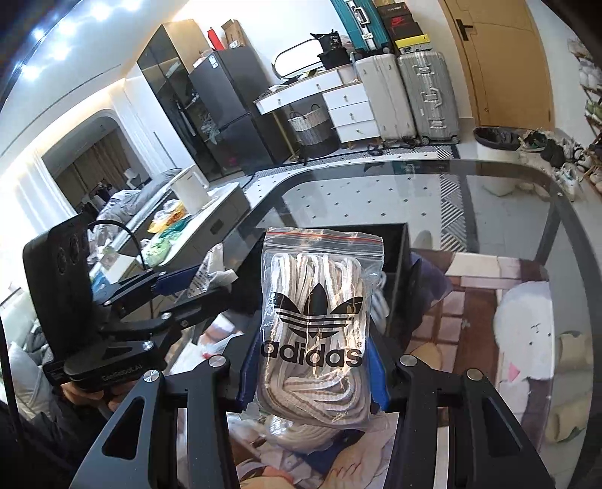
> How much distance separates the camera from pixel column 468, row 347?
0.165 meters
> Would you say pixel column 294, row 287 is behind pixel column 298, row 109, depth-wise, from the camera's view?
nope
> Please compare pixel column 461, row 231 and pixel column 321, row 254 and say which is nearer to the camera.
pixel column 321, row 254
